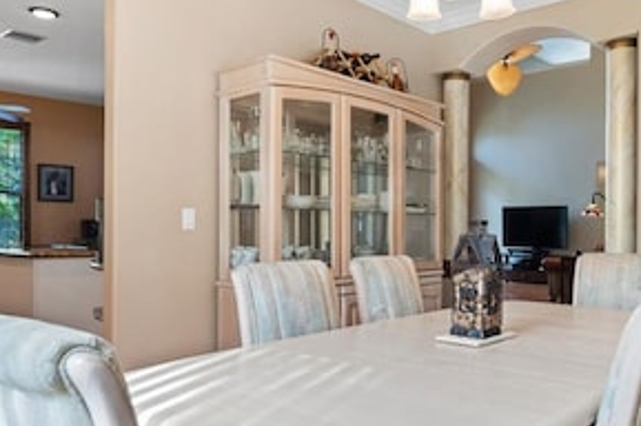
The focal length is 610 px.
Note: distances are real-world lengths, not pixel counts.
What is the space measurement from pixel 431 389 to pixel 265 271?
952mm

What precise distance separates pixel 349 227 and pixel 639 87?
6.19 ft

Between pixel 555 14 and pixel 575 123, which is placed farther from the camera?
pixel 575 123

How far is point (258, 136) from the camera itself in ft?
10.0

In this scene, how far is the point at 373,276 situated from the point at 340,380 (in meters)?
1.07

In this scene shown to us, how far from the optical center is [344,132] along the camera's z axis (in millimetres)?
3285

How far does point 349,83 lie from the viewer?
3.32 meters

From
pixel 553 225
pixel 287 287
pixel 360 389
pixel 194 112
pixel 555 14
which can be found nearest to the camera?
pixel 360 389

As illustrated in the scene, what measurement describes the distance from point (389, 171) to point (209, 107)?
3.50ft

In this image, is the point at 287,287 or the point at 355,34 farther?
the point at 355,34

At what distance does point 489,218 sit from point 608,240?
461 centimetres

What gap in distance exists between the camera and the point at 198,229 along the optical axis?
3.11 m

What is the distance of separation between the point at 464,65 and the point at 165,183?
2.43 metres

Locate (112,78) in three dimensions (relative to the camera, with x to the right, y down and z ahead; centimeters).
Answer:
(-85, -56, 283)

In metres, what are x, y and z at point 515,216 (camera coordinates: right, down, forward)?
(2.51, 0.04, 7.49)

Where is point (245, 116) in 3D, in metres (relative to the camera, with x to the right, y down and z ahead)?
(-0.34, -0.47, 3.15)

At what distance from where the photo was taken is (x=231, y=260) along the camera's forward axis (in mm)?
3156

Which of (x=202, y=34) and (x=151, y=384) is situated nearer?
(x=151, y=384)

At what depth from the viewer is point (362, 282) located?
2.39m

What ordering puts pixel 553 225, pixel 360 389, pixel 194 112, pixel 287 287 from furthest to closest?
pixel 553 225 → pixel 194 112 → pixel 287 287 → pixel 360 389

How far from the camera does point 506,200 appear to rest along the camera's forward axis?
7933 mm

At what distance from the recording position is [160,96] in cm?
297

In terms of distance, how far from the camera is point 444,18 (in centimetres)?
436
